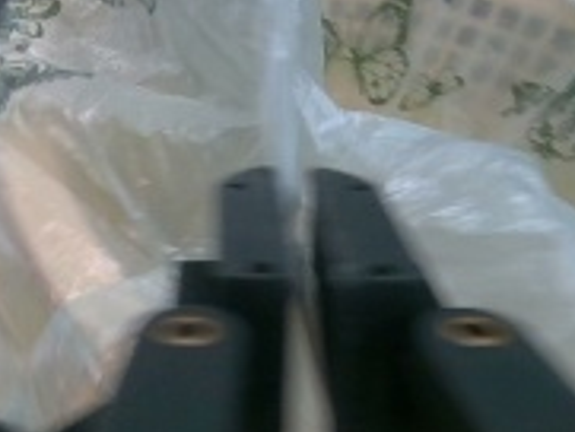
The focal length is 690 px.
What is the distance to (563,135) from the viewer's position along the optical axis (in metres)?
0.275

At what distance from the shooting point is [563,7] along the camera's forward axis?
0.272 metres

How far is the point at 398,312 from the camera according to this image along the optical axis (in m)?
0.088

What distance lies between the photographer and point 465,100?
0.288 meters

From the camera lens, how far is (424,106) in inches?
11.39

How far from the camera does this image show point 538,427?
63 mm

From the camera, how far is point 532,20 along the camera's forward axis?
10.89 inches

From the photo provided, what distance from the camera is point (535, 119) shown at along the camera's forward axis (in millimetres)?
280

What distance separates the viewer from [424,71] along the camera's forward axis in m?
0.287
